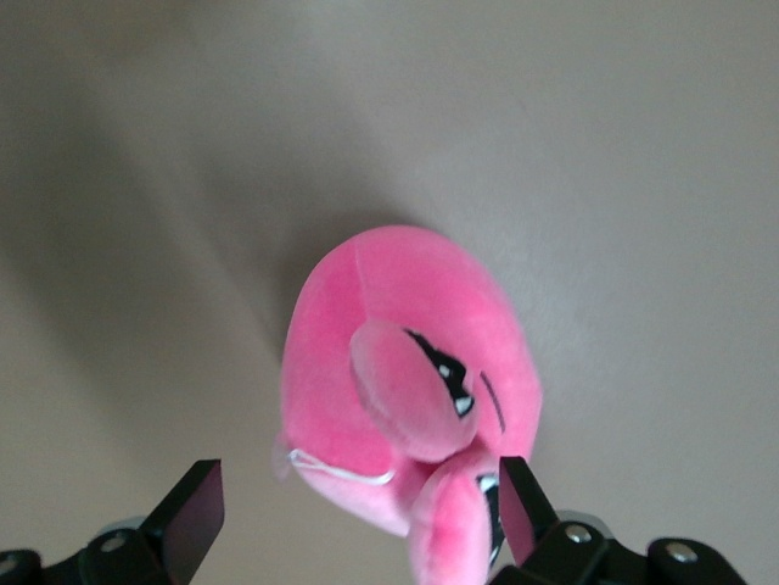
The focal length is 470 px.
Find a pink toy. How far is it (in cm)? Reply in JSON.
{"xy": [409, 383], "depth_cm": 16.8}
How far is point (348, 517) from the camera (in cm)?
37.5
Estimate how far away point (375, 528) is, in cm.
37.4
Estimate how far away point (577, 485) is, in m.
0.357
